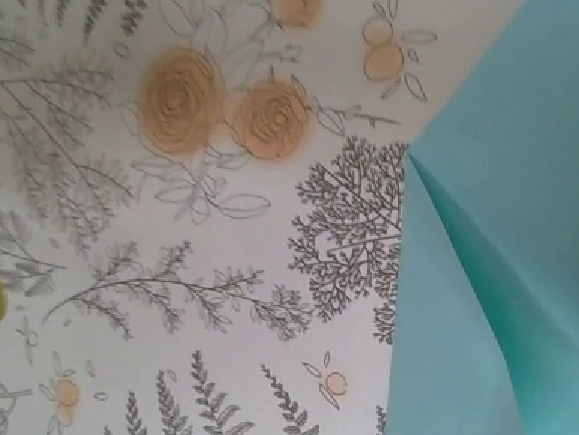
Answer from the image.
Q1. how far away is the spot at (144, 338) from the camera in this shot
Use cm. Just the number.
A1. 22.7

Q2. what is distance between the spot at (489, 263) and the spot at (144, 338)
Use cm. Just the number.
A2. 13.4

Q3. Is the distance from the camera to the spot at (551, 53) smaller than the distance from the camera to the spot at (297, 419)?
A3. Yes.

